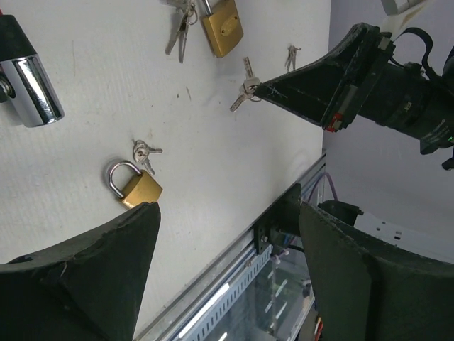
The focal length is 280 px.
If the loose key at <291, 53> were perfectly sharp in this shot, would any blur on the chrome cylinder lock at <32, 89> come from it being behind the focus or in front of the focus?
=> In front of the focus
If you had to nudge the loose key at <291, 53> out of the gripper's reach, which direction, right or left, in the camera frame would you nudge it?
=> Right
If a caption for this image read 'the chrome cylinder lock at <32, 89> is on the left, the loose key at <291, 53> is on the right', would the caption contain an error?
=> No
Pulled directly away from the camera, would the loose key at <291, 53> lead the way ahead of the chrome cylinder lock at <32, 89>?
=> Yes
